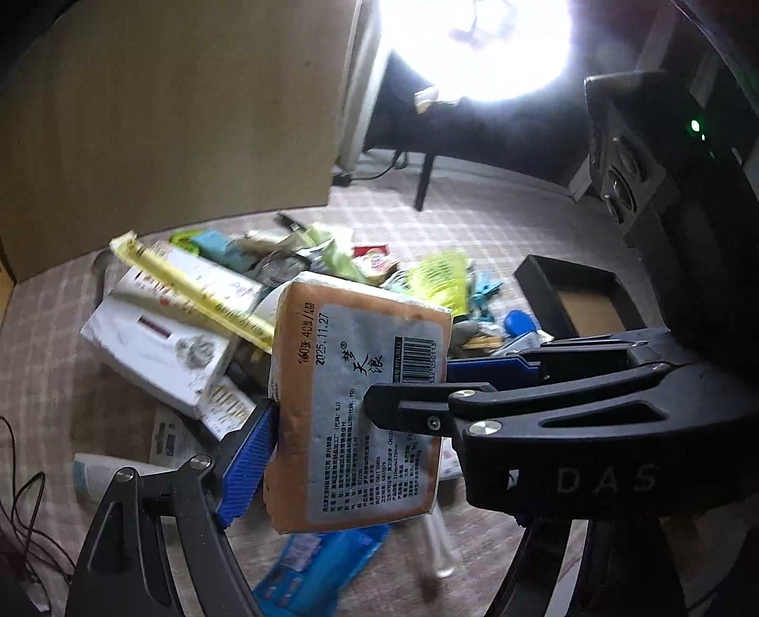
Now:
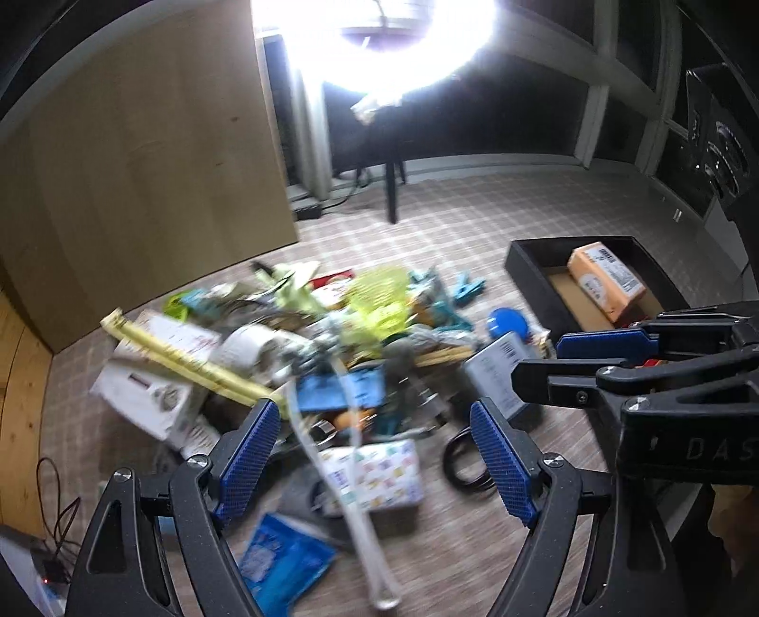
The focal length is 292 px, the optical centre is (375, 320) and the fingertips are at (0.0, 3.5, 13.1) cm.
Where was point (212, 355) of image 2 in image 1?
[257, 307]
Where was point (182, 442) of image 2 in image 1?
[204, 409]
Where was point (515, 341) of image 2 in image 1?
[535, 339]
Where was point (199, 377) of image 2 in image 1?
[242, 331]
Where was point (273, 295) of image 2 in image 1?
[319, 254]
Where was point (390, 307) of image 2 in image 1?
[453, 290]
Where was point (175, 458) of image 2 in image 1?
[188, 429]
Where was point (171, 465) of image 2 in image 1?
[179, 439]
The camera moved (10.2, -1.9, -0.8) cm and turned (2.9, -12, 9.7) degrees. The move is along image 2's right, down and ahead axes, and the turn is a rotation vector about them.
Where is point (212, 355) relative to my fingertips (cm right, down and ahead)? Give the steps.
Match in image 1: (257, 307)
Lens distortion: too large to triangulate
Depth ≈ 23.5 cm
Right of the camera ≈ -14.9 cm
Down from the camera ≈ 3.2 cm
From the fingertips = (right, down, depth) − fingertips = (-14.9, 3.2, 23.5) − (0.0, 3.5, 13.1) = (-14.9, -0.3, 10.4) cm
Between the fingers? no
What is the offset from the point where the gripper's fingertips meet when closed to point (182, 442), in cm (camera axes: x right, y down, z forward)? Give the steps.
Match in image 1: (204, 409)
Lens distortion: too large to triangulate
Depth ≈ 20.3 cm
Right of the camera ≈ -17.2 cm
Down from the camera ≈ 10.9 cm
From the fingertips = (right, down, depth) − fingertips = (-17.2, 10.9, 20.3) − (0.0, 3.5, 13.1) = (-17.2, 7.4, 7.2) cm
Between the fingers? no
